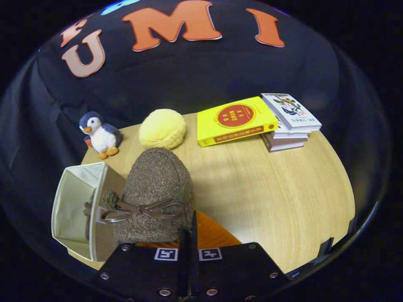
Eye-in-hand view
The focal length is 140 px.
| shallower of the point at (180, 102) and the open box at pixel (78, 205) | open box at pixel (78, 205) |
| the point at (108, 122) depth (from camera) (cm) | 69.7 |
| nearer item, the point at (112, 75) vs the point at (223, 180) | point at (223, 180) |
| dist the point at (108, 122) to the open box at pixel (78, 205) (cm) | 62.6 |
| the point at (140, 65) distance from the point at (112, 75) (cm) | 16.1 |
